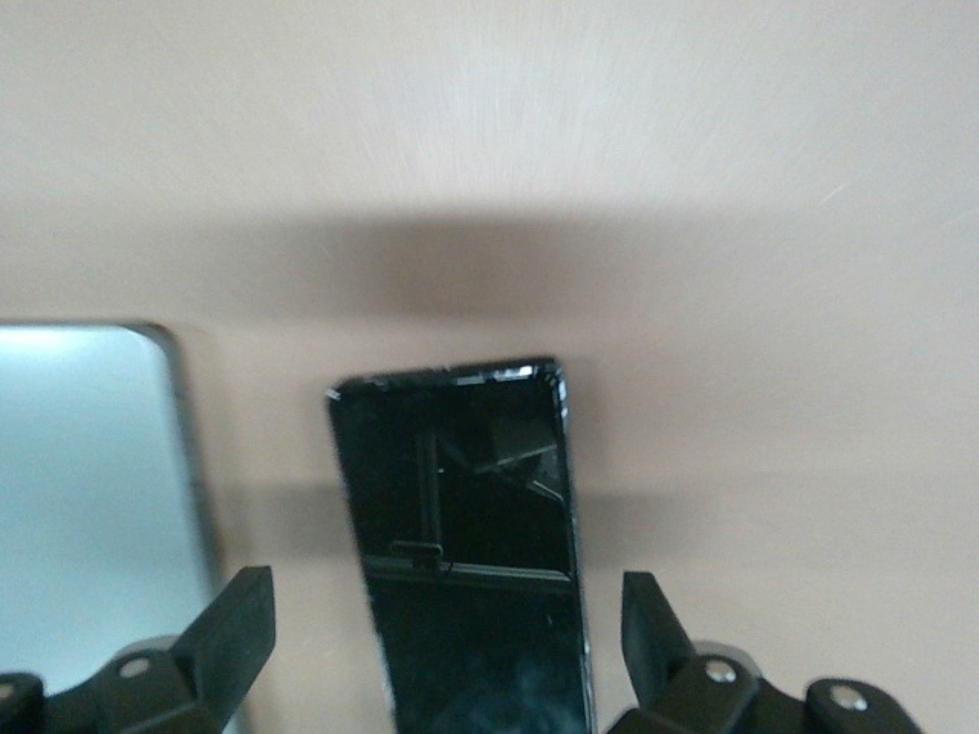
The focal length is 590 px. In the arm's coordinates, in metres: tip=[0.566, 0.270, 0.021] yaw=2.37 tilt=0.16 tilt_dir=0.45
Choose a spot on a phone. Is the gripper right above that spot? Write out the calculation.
Phone: pixel (467, 551)
Where the gripper would land: (459, 553)
Error right in the image ≈ 0.002 m
Error up in the image ≈ 0.001 m
Image right, in the arm's axes = (cos(yaw), sin(yaw)) = (cos(2.37), sin(2.37)) = (-0.717, 0.697)
Image up, in the arm's axes = (-sin(yaw), cos(yaw)) = (-0.697, -0.717)
Move = error right × image right + error up × image up = 0.002 × (-0.717, 0.697) + 0.001 × (-0.697, -0.717) = (-0.002, 0.001) m
Goal = tip + move = (0.566, 0.270) + (-0.002, 0.001) = (0.564, 0.271) m
Distance to move = √((-0.002)² + 0.001²) = 0.002 m
Lined up (within 0.02 m)? 0.002 < 0.02, so yes
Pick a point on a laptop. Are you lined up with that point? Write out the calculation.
Laptop: pixel (92, 459)
Where the gripper would land: (459, 553)
Error right in the image ≈ -0.116 m
Error up in the image ≈ 0.027 m
Image right, in the arm's axes = (cos(yaw), sin(yaw)) = (cos(2.37), sin(2.37)) = (-0.717, 0.697)
Image up, in the arm's axes = (-sin(yaw), cos(yaw)) = (-0.697, -0.717)
Move = error right × image right + error up × image up = -0.116 × (-0.717, 0.697) + 0.027 × (-0.697, -0.717) = (0.064, -0.100) m
Goal = tip + move = (0.566, 0.270) + (0.064, -0.100) = (0.630, 0.170) m
Distance to move = √(0.064² + (-0.100)²) = 0.119 m
Lined up (within 0.02 m)? 0.119 ≥ 0.02, so no
